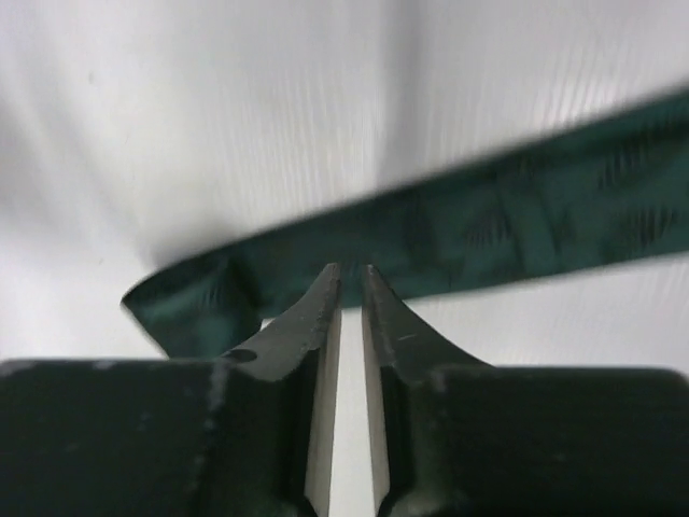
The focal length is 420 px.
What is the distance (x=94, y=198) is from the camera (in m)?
0.255

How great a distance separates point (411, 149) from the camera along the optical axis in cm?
19.9

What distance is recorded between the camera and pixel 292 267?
23.8 centimetres

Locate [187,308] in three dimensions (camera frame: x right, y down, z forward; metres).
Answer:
(-0.092, 0.024, 0.239)

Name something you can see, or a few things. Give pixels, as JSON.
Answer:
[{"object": "tie", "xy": [484, 232]}]

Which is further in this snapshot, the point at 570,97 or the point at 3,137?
the point at 3,137

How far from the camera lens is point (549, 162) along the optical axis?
187 millimetres

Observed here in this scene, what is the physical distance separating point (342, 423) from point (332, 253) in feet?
0.386

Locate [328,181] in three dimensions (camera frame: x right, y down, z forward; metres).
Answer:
(-0.011, -0.044, 0.215)

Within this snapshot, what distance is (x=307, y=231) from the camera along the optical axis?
22.8 centimetres

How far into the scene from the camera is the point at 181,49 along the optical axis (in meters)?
0.208

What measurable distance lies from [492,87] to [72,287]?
0.946 ft

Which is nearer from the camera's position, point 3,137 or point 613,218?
point 613,218

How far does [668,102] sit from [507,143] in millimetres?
62

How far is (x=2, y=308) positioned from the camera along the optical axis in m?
0.306

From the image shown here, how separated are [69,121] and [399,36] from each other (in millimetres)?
193

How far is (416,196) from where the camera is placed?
207 millimetres

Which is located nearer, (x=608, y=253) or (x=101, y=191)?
(x=608, y=253)
